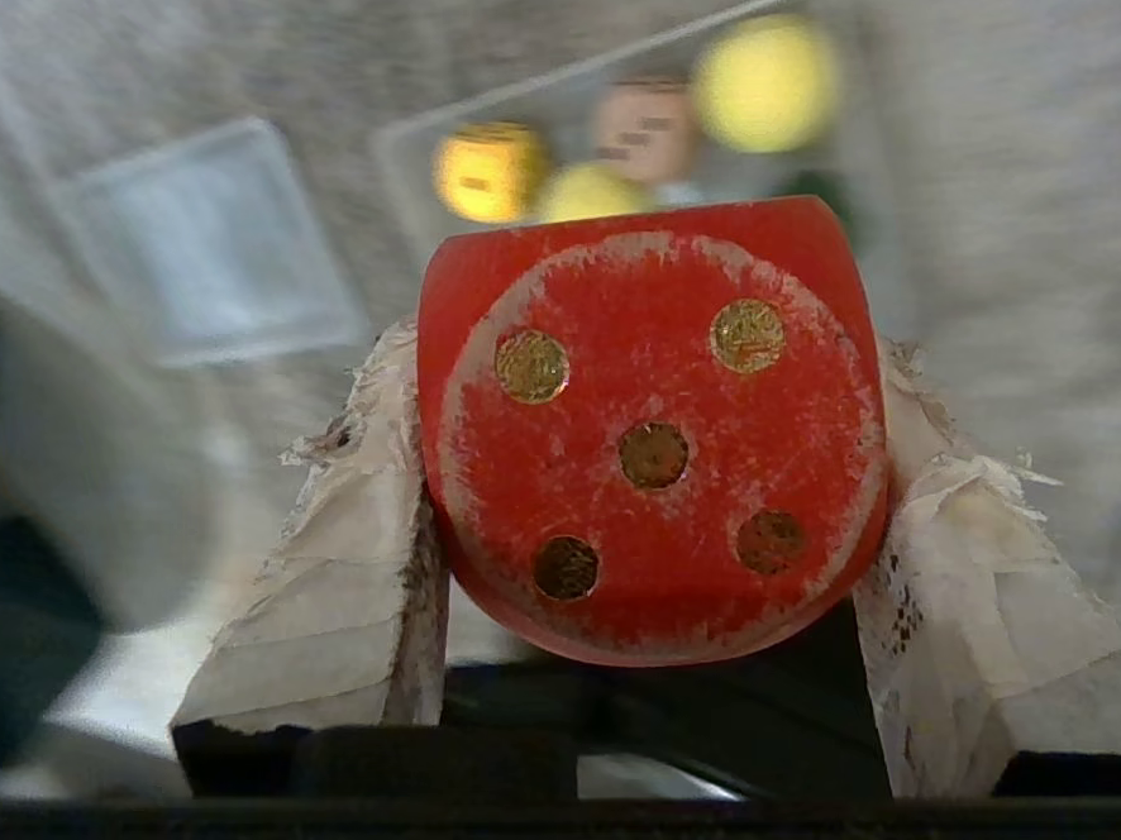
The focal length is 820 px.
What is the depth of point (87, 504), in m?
0.975
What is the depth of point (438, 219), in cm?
58.8
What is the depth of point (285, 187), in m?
0.636
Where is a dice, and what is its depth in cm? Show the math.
Position in the image: (494, 154)
Endpoints: (435, 172), (545, 172)
Apparent size = 545 - 435 = 110 px
Physical size ≈ 7.1 cm
Distance from the camera = focal length * physical size / apparent size = 820 * 7.1 / 110 = 52.9 cm
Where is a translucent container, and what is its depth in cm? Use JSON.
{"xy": [549, 101], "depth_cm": 51.4}
